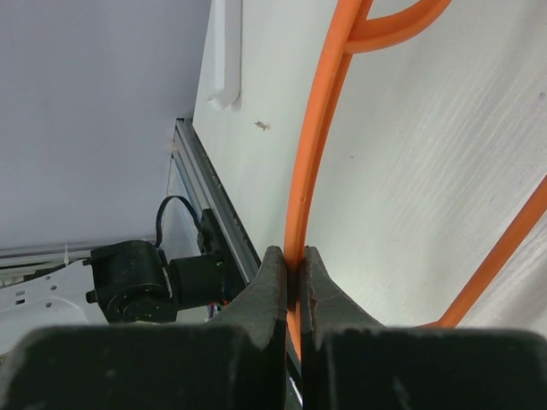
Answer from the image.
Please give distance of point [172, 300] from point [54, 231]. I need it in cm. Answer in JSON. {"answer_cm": 42.6}
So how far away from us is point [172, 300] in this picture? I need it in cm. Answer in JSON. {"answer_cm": 43.4}
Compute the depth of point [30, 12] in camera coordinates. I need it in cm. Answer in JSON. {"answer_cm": 50.7}
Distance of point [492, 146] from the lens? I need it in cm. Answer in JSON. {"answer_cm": 17.6}
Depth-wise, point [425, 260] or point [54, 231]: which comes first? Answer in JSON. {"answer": "point [425, 260]"}
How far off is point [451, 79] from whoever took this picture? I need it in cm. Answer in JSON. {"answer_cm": 19.4}
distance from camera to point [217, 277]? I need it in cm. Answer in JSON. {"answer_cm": 46.5}
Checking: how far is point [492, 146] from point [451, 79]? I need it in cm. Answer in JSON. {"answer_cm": 4.3}
